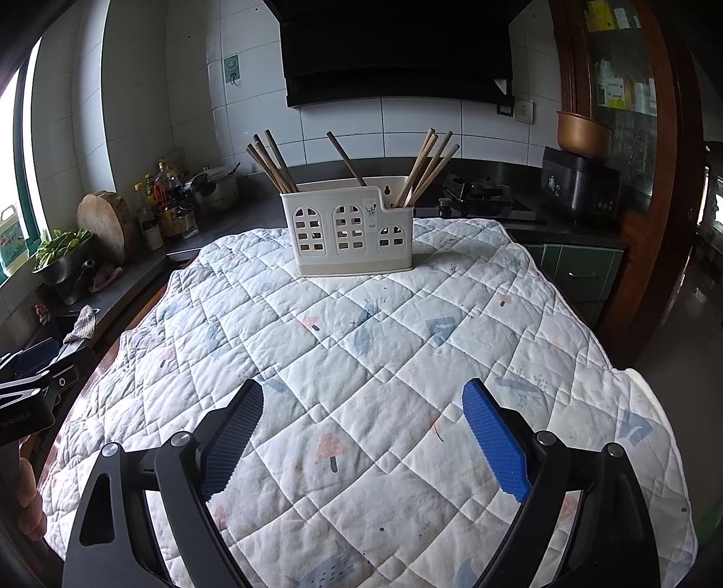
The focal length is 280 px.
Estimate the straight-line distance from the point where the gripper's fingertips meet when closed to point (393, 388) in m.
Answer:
0.141

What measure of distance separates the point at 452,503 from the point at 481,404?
136 millimetres

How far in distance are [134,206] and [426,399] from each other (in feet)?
3.693

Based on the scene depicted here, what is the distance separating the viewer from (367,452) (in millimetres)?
210

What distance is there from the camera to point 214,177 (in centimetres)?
86.8

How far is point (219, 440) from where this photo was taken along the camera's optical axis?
0.071m

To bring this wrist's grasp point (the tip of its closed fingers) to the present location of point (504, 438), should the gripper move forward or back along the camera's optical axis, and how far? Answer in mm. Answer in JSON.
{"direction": "back", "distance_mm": 60}

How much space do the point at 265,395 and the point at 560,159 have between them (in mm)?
1041

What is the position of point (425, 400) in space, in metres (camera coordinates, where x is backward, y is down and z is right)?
(-0.246, 0.086, 0.061)

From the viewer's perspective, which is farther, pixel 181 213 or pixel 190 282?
pixel 181 213

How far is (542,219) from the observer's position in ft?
2.301

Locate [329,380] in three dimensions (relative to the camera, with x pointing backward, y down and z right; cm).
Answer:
(-27.3, 7.3, -3.1)

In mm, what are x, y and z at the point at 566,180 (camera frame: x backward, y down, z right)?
(-647, -416, 672)

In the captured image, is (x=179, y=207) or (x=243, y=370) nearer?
(x=243, y=370)

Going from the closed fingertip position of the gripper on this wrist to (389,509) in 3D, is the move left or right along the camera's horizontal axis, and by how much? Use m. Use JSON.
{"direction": "right", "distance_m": 0.021}

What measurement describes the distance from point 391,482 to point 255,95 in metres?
1.298

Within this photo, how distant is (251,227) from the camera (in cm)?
77.8

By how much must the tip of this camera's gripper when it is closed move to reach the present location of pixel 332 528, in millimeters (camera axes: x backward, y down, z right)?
(-26, 123, -21)

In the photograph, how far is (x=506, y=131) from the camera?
88.8cm

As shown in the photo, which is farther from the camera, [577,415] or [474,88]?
[474,88]

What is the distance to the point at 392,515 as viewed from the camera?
0.529ft

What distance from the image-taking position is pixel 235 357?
0.307 metres

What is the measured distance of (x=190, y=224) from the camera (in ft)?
2.621

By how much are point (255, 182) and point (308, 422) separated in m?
1.120

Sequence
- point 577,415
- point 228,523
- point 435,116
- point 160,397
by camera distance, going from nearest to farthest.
point 228,523, point 577,415, point 160,397, point 435,116

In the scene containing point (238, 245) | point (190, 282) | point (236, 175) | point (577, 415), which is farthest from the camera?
point (236, 175)

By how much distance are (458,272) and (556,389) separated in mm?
247
